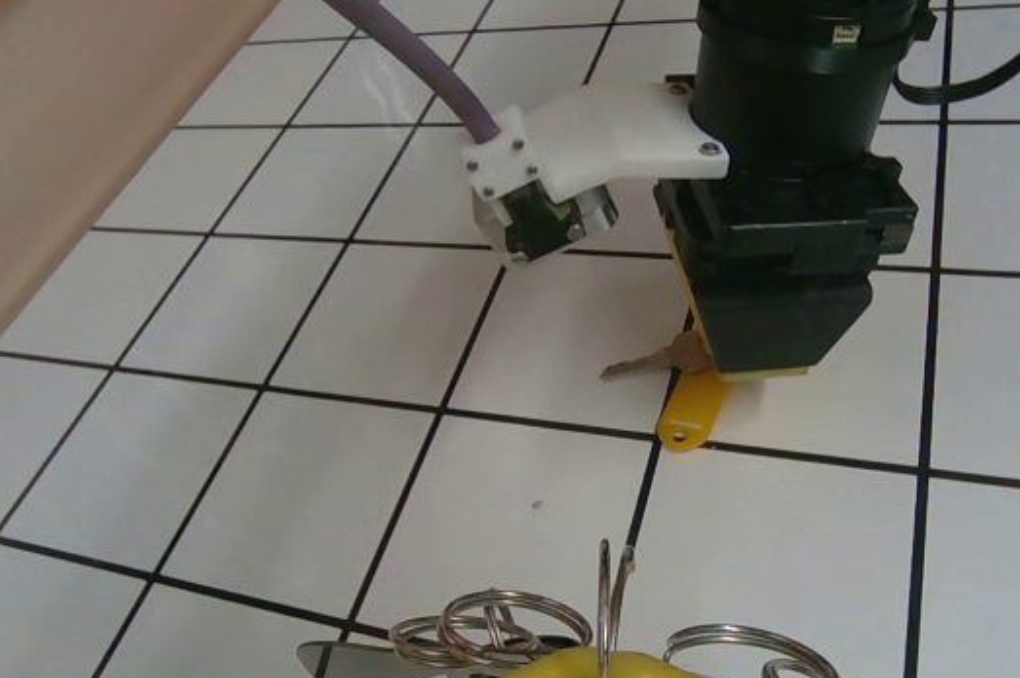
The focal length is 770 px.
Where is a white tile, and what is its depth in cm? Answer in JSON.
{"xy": [117, 489], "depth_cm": 35.9}
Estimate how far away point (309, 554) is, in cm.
31.7
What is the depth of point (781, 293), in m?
0.243
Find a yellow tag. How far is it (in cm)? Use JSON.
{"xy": [699, 398], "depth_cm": 31.3}
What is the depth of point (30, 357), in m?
0.429
